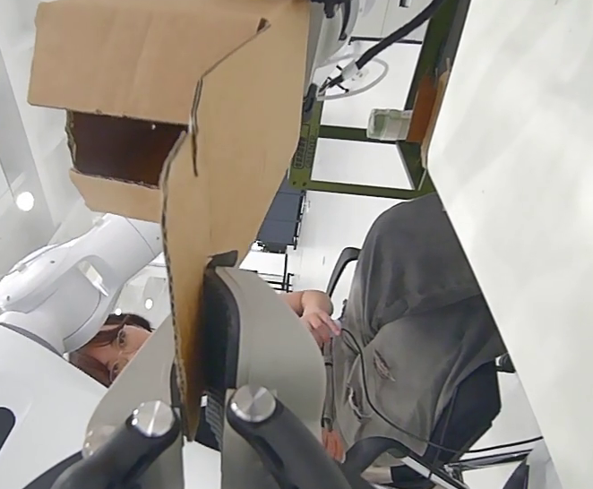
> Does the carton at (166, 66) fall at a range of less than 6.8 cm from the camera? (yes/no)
no
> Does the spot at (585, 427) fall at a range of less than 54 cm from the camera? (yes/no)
yes
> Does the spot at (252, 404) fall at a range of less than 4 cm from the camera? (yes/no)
no
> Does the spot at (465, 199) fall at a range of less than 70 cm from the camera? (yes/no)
yes
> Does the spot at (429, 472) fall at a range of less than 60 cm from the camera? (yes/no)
no
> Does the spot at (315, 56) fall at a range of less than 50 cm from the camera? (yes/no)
yes
